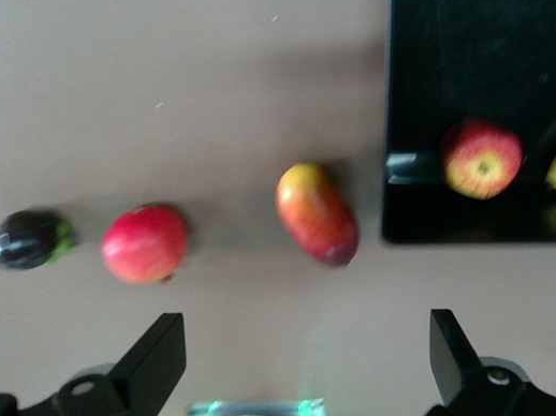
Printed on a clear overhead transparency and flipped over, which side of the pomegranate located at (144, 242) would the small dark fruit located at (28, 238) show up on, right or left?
right
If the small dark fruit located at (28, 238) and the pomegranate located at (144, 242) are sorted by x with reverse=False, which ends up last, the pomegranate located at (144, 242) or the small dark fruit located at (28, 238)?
the pomegranate
